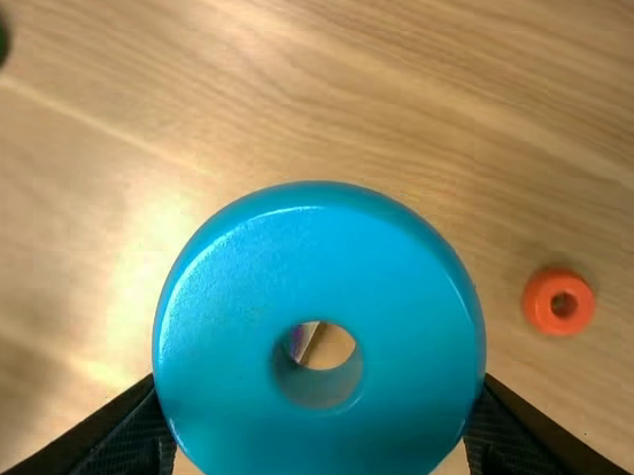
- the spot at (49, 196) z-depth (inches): 12.3
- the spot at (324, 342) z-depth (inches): 12.2
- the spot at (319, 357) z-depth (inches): 12.2
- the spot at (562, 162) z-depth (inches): 11.5
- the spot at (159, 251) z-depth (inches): 12.3
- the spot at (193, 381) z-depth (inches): 3.0
